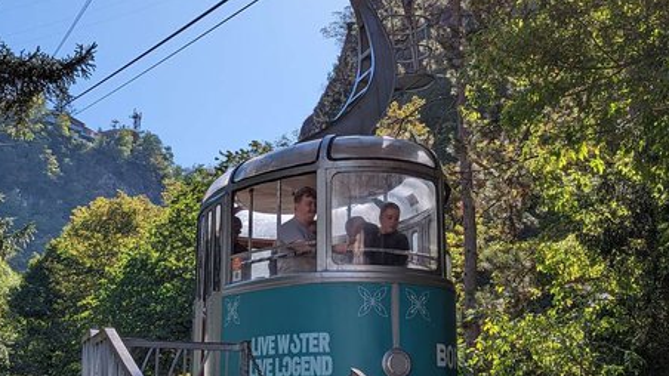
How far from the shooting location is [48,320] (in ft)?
161

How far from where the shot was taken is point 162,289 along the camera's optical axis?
36.2m

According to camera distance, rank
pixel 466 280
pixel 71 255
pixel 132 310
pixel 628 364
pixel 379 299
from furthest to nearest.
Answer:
pixel 71 255 > pixel 132 310 > pixel 466 280 > pixel 628 364 > pixel 379 299

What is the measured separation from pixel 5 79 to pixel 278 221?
4293 mm

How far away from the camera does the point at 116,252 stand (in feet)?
181

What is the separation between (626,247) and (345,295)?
6814 mm

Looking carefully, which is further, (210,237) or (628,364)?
(628,364)

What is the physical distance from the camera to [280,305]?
1009 cm

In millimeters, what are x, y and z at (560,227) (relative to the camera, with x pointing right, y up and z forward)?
(3868, -677, 18159)

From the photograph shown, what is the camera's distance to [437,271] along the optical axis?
35.0 feet

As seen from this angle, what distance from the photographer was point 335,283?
9.94 m

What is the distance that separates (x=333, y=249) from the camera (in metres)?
10.1

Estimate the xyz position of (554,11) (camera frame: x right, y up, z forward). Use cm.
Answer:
(223, 180, 1078)

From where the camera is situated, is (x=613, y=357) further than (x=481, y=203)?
No

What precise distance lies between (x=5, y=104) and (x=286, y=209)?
4311 millimetres

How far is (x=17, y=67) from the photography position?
40.9ft

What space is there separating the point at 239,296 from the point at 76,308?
4026 cm

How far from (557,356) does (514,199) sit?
9799 millimetres

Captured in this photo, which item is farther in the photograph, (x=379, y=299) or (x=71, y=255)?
(x=71, y=255)

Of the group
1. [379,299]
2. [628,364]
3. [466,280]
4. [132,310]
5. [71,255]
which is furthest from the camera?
[71,255]

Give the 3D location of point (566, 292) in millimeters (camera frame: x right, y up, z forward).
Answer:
(3744, -1694, 17118)

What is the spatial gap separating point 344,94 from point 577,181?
1845 centimetres

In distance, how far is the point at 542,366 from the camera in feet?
51.9
